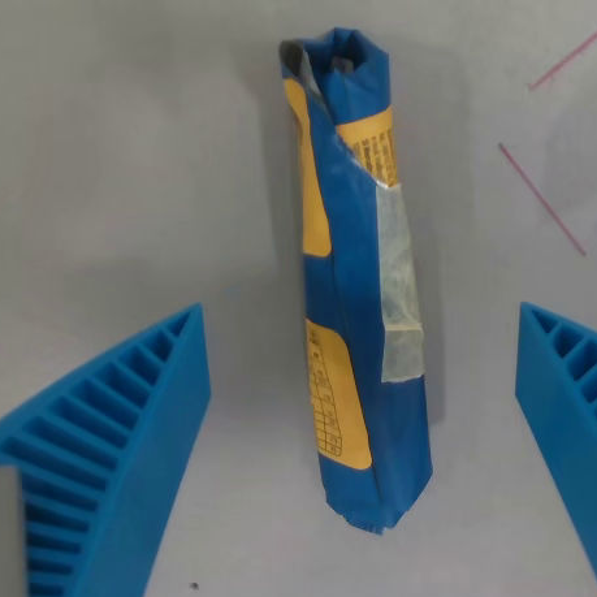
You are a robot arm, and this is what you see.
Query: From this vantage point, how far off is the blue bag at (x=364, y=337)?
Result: Approximately 22 centimetres.
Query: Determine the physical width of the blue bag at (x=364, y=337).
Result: Approximately 3 centimetres.
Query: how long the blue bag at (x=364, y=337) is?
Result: Approximately 15 centimetres.
